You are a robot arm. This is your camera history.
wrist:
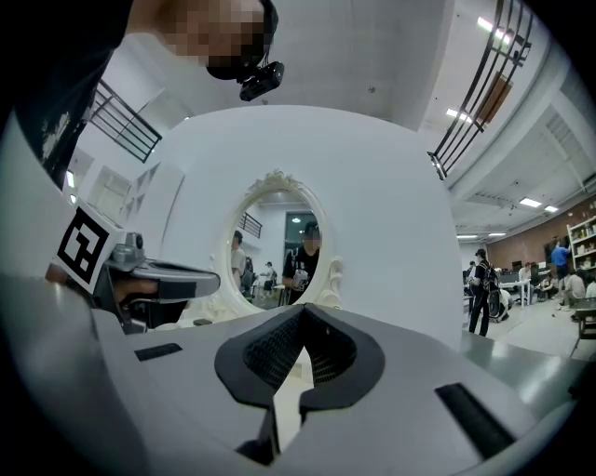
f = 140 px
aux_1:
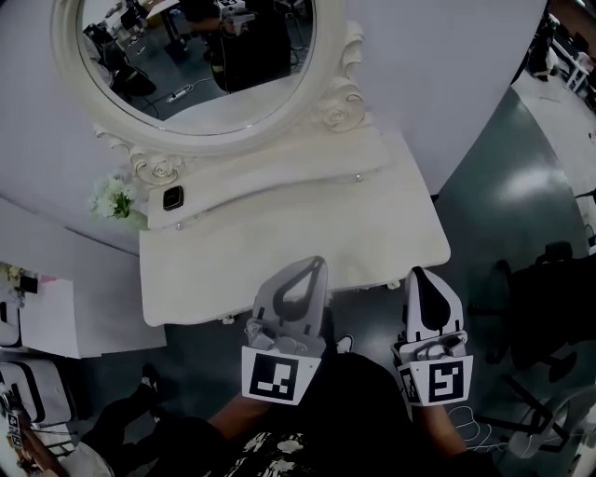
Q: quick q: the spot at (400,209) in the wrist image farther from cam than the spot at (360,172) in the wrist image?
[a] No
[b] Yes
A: a
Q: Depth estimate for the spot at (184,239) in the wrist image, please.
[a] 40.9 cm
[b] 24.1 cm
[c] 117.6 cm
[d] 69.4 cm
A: d
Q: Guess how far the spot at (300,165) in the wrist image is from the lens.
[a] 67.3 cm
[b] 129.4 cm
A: a
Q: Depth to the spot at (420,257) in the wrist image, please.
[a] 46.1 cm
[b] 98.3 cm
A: a
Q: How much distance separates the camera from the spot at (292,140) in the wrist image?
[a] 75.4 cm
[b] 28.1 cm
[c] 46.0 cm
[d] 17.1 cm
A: a
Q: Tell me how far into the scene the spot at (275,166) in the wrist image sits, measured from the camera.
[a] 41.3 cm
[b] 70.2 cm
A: b
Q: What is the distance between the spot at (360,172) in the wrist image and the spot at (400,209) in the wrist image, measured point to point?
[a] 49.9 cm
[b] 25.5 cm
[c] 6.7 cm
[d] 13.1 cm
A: b
